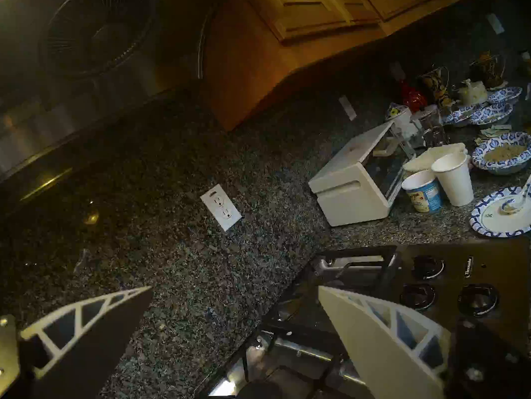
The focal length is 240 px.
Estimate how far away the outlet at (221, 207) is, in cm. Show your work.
Real span ≈ 11.4 cm
Edges: (208, 190), (234, 224)
Span in the image = √((234 - 208)² + (224 - 190)²) = 43 px
Depth = focal length · real span / span in the image = 240 · 11.4 / 43 = 63.6 cm
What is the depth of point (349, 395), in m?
0.327
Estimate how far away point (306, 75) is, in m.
0.572
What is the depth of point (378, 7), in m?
0.737
